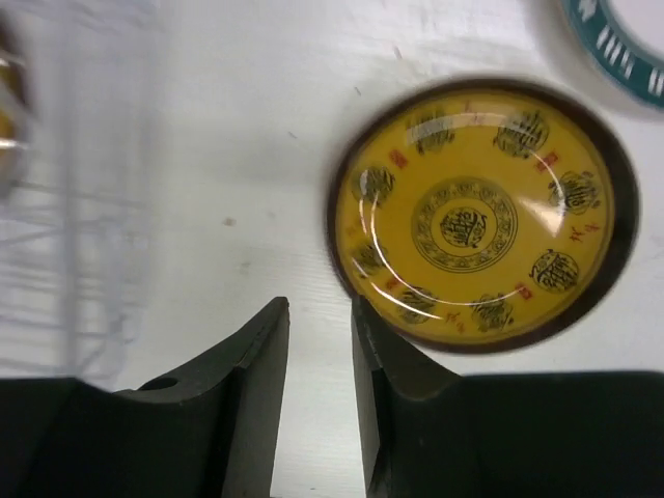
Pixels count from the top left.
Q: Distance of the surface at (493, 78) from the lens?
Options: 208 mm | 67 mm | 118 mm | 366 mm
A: 208 mm
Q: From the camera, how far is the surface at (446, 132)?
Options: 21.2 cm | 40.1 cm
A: 21.2 cm
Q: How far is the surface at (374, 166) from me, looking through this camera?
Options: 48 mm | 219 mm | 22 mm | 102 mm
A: 219 mm
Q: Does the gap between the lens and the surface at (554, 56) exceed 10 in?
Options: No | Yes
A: No
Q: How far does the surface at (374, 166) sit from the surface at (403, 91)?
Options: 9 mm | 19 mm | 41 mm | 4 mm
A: 41 mm
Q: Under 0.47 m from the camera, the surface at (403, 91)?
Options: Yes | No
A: Yes
